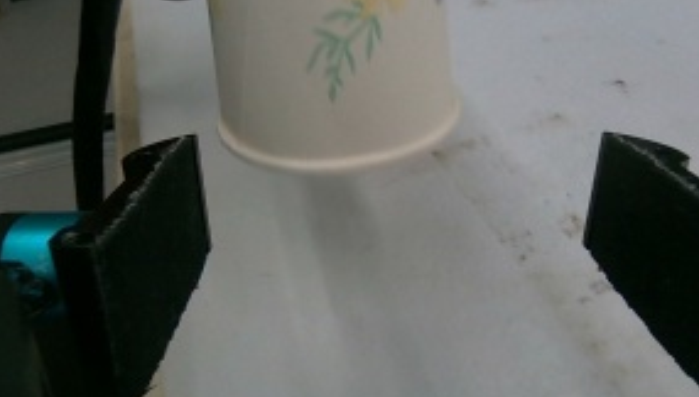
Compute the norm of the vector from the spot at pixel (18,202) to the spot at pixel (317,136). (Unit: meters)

1.369 m

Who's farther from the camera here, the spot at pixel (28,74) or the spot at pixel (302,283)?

The spot at pixel (28,74)

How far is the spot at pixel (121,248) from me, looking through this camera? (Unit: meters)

0.075 m

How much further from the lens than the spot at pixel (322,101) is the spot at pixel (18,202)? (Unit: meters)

1.133 m

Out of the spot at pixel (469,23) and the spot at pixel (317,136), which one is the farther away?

The spot at pixel (469,23)

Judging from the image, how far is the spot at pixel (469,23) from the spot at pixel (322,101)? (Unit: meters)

0.261 m

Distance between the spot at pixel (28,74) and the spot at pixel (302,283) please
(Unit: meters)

1.853 m

